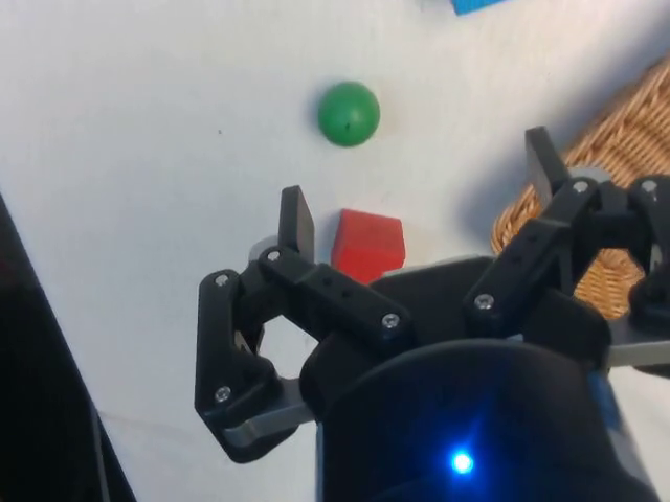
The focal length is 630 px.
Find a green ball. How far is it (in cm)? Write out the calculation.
Location: (348, 109)
Endpoints: (349, 82), (349, 145)
Span in pixels = 145 - 82 = 63 px
Real span ≈ 4.2 cm
Depth = focal length * real span / span in pixels = 630 * 4.2 / 63 = 42.0 cm
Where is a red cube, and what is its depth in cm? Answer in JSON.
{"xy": [369, 250], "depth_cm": 47.8}
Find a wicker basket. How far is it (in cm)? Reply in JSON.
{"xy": [631, 130], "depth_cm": 45.9}
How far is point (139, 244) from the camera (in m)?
0.538
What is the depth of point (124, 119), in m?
0.470
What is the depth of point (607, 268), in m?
0.533
